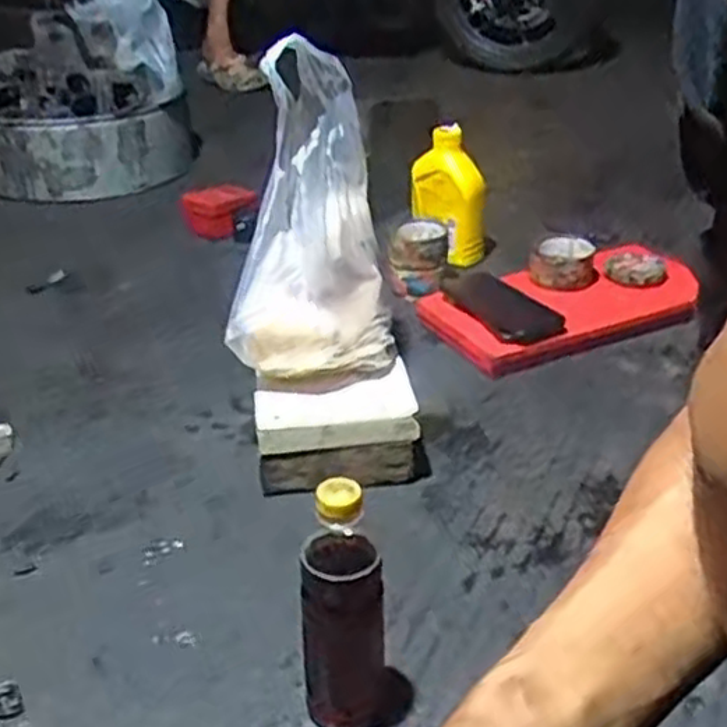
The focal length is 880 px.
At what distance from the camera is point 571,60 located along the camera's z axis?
223.6 cm

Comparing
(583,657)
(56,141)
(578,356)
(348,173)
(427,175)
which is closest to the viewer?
(583,657)

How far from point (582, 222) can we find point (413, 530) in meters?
0.797

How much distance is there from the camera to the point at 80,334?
1155mm

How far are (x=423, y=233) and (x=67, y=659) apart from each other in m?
0.705

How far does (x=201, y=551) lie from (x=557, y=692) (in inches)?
20.65

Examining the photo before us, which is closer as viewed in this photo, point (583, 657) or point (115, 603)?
point (583, 657)

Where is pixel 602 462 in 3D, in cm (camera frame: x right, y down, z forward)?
(23.9, 9.9, 88.8)

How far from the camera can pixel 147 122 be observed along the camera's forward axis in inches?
62.10

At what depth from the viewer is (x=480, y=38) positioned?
2.146 m

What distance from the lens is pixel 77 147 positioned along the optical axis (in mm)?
1560

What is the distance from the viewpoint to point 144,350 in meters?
1.090

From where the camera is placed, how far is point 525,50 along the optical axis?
219.3 centimetres

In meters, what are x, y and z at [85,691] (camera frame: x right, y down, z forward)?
(-0.207, 0.244, 0.655)

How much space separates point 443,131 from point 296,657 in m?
0.778

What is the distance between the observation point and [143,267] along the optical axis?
51.30 inches

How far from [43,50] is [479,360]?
1.058 meters

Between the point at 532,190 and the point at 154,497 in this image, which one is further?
the point at 532,190

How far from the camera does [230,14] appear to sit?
2.148 metres

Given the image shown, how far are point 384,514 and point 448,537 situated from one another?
0.203 feet

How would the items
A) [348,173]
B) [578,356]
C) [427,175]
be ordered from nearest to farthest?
1. [348,173]
2. [578,356]
3. [427,175]

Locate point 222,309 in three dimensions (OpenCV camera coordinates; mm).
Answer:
(-189, -73, 1180)

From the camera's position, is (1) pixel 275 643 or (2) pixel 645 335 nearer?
(1) pixel 275 643
